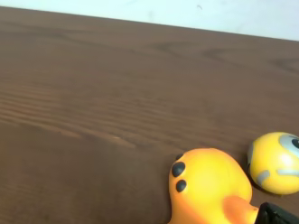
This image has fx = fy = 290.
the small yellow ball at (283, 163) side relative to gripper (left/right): Right.
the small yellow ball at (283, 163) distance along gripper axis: 138 millimetres.
